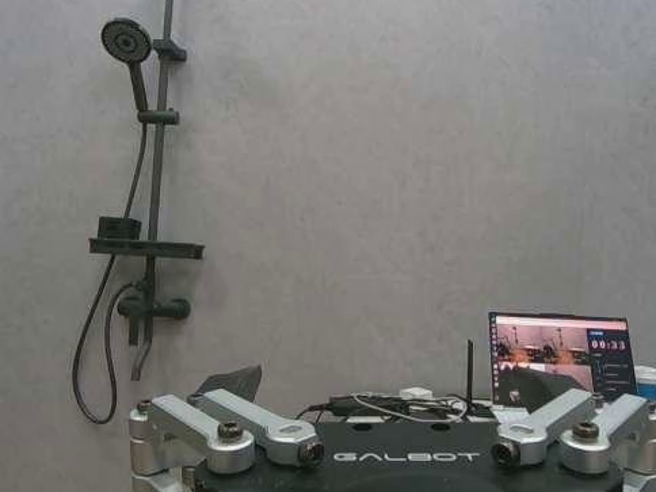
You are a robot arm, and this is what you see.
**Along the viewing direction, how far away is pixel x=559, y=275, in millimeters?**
Estimated at 1447 millimeters.

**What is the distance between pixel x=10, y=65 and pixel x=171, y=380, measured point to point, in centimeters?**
Roughly 102.3 centimeters.

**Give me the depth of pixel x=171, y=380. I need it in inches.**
59.9 inches.

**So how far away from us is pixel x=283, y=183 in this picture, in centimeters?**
The camera is 151.8 centimeters from pixel x=283, y=183.

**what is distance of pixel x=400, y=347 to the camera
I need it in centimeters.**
Around 147.4 centimeters.

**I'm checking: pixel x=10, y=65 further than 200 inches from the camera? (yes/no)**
no

